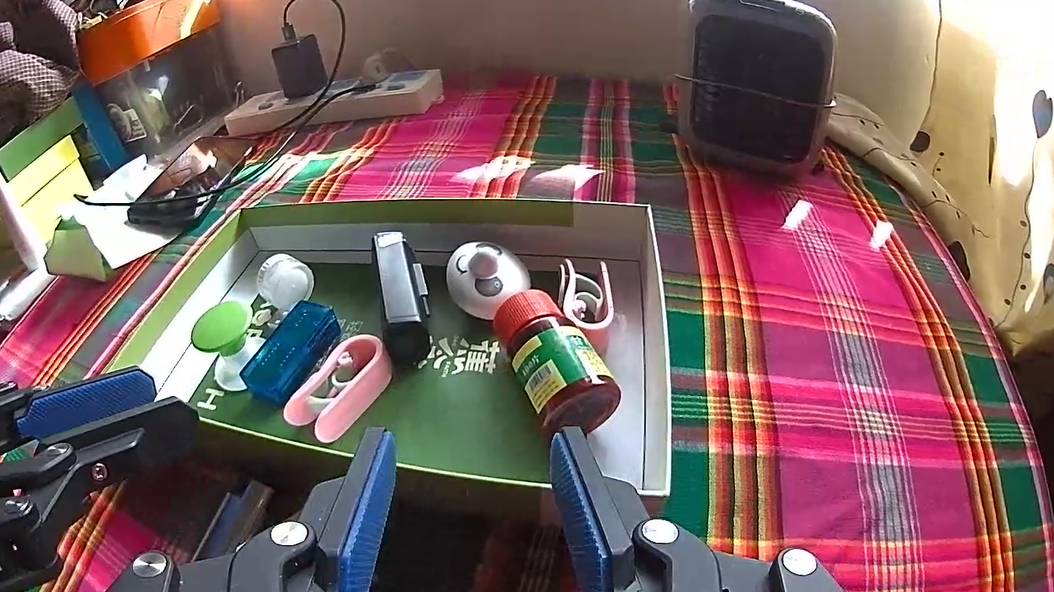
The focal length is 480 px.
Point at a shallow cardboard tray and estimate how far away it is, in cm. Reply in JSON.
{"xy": [473, 446], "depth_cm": 18.0}
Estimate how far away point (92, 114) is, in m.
0.465
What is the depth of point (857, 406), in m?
0.160
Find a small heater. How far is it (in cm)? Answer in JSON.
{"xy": [765, 51], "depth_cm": 23.9}
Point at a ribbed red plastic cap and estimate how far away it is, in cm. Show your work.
Location: (530, 305)
Edges: (493, 328), (551, 298)
Size in the image = √((551 - 493)² + (328 - 298)²) = 65 px
Actual size ≈ 2.6 cm
Depth = focal length × actual size / size in the image = 480 × 2.6 / 65 = 19.2 cm
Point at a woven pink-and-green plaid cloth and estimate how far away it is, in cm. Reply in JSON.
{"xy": [847, 415], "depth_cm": 15.8}
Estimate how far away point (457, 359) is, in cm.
21.1
